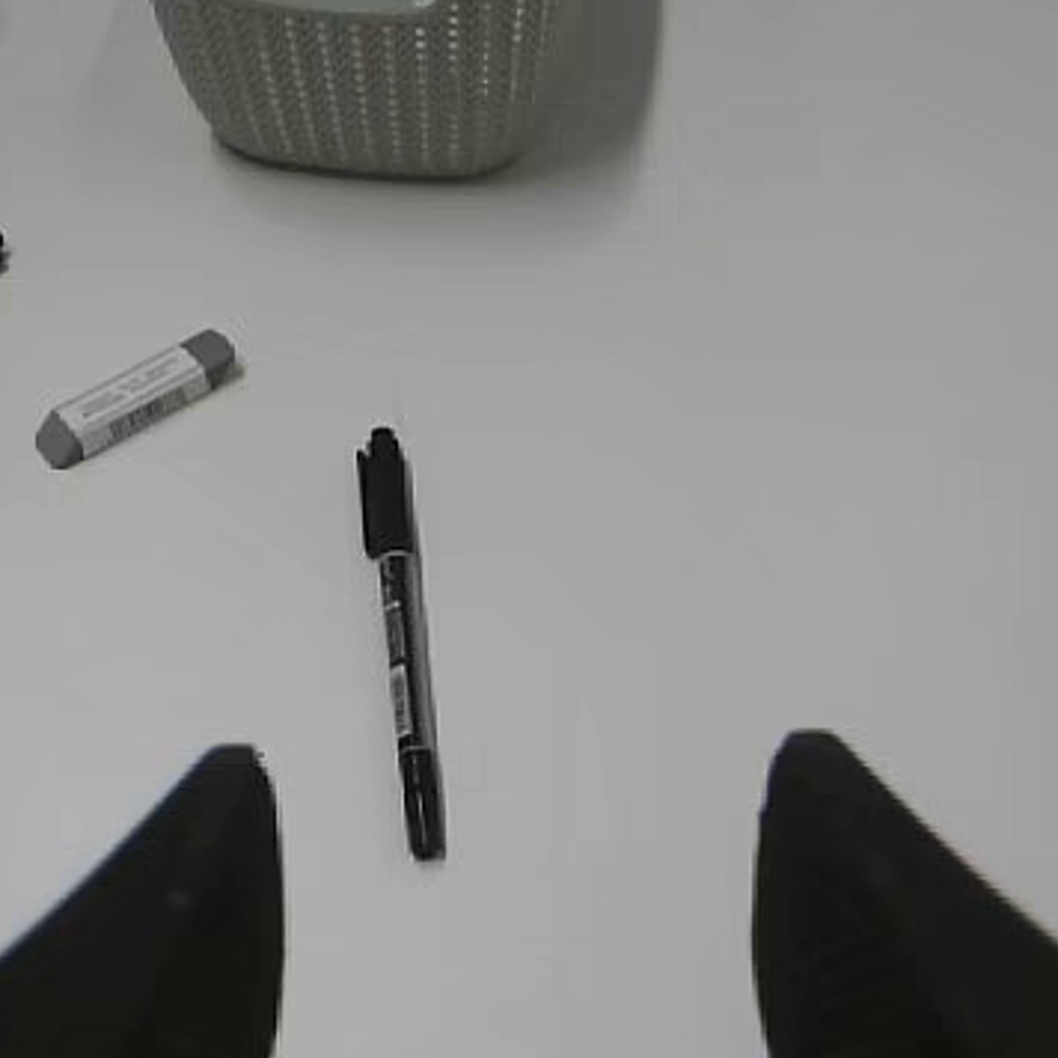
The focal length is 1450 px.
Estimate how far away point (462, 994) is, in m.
0.343
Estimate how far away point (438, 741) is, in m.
0.384
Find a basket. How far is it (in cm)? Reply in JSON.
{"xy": [364, 69], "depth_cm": 47.8}
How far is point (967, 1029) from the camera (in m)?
0.078
